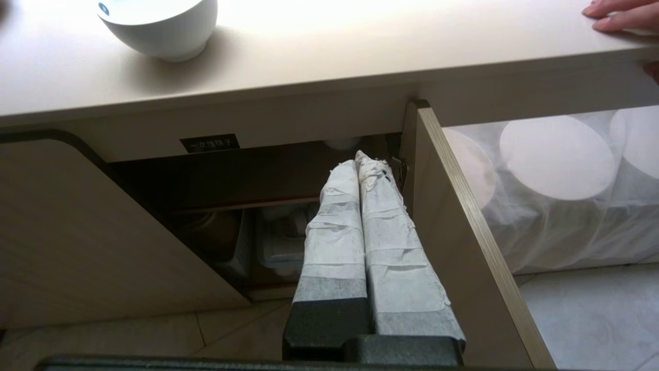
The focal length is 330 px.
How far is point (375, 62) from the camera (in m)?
0.324
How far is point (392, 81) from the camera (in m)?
0.323
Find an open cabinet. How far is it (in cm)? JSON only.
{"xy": [216, 191], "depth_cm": 73.8}
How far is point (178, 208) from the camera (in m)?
0.715
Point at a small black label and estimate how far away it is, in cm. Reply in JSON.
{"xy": [210, 143], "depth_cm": 39.0}
